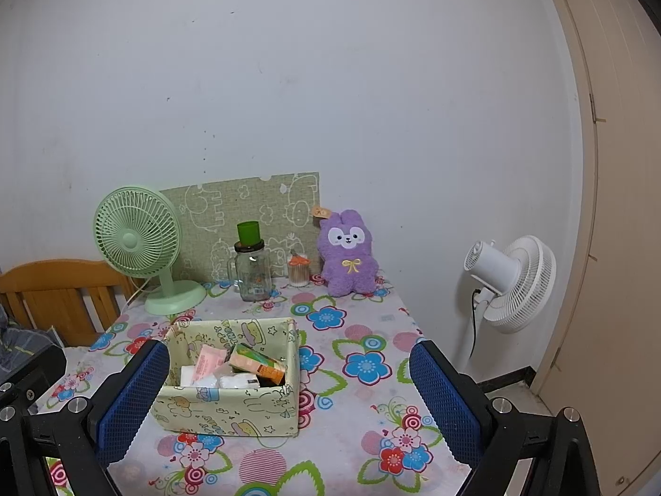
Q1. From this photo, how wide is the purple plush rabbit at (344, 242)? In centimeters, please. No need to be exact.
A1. 13cm.

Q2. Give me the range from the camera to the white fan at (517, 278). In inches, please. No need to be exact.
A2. 24in.

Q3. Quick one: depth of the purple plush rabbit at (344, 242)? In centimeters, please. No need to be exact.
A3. 70cm.

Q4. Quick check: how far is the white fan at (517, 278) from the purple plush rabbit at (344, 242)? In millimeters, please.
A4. 503mm.

